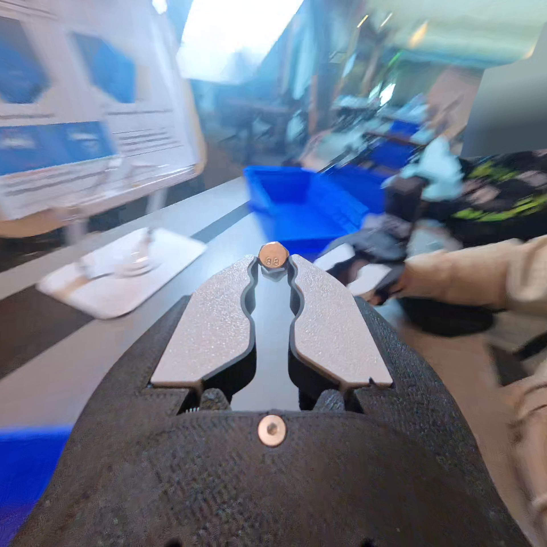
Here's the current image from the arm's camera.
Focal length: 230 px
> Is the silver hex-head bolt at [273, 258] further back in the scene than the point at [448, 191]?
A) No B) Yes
A
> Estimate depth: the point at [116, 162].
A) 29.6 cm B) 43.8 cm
A
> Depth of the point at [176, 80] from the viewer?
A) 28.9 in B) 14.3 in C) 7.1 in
B
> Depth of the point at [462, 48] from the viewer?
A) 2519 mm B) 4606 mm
B
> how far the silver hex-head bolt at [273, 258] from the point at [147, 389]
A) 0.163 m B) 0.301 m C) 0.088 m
C
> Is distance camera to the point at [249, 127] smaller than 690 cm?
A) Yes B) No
A
